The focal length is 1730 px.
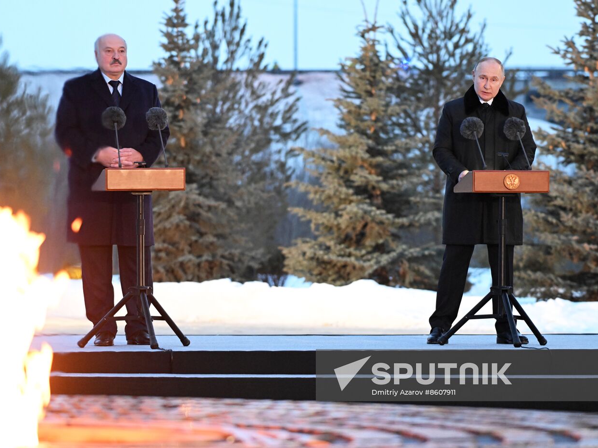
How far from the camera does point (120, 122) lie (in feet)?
31.6

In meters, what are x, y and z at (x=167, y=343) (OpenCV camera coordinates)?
(-0.78, 0.71, 10.31)

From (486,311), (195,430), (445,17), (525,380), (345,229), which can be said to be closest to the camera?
(195,430)

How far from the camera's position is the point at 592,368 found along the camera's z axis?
928cm

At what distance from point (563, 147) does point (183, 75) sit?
7730 millimetres

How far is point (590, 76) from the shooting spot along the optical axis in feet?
85.8

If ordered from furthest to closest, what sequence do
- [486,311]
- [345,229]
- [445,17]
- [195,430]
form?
[445,17], [345,229], [486,311], [195,430]

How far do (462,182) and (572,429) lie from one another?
2.97 metres

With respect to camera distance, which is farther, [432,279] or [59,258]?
[59,258]

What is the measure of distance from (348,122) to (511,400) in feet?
66.4

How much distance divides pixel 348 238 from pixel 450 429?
22017mm

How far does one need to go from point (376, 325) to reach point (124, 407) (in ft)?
29.3

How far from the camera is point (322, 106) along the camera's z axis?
53191mm

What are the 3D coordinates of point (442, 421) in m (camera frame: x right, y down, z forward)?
(0.60, 0.82, 7.23)

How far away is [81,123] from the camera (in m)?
10.5

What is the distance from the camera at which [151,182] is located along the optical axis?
938 centimetres

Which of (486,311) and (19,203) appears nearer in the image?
(486,311)

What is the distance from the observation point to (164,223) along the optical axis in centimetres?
2940

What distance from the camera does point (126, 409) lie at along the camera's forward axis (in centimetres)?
781

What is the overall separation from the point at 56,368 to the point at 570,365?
2754 mm

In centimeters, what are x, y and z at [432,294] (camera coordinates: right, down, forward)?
(170, 90, 2204)

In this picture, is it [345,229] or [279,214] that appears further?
[279,214]

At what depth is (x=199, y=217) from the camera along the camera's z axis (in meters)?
30.3
